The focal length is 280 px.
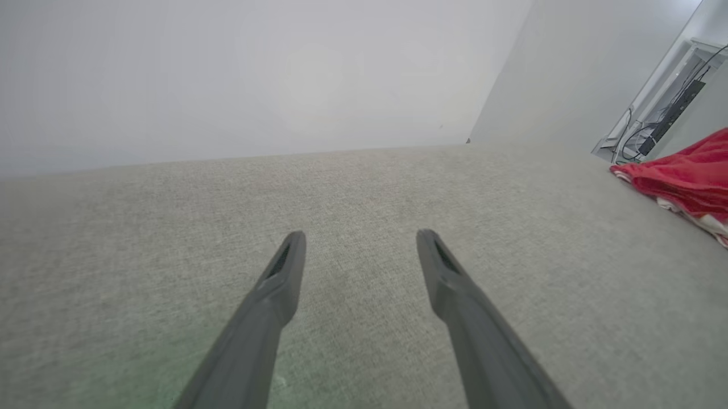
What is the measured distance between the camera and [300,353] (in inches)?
4.37

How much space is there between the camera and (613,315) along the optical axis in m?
0.15

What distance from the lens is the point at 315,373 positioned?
10.6 centimetres

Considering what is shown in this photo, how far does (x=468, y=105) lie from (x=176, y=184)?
23.07 inches

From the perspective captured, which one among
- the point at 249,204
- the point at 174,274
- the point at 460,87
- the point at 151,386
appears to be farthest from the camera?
the point at 460,87

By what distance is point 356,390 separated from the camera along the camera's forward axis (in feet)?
0.34

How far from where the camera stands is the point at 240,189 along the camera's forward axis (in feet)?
0.62

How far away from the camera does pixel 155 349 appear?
4.12 inches

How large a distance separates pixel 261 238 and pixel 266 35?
291mm

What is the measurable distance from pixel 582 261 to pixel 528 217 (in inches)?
1.82

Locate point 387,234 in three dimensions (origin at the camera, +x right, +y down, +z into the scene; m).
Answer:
(0.017, 0.025, 0.172)

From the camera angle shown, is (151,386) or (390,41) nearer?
(151,386)

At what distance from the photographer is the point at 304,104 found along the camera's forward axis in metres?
0.41

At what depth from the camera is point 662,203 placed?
0.953 ft

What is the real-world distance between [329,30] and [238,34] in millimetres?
118

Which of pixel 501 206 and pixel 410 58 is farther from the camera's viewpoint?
pixel 410 58

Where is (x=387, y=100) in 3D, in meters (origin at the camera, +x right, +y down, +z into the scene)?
(0.047, -0.166, 0.485)

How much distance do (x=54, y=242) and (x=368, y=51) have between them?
1.336 feet

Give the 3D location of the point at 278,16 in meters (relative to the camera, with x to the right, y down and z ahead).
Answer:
(-0.098, -0.216, 0.333)

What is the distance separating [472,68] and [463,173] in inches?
15.26

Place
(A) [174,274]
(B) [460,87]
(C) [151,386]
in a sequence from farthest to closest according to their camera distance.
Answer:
(B) [460,87]
(A) [174,274]
(C) [151,386]

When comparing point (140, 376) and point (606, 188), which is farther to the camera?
point (606, 188)

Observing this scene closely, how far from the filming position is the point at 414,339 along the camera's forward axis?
0.12 metres
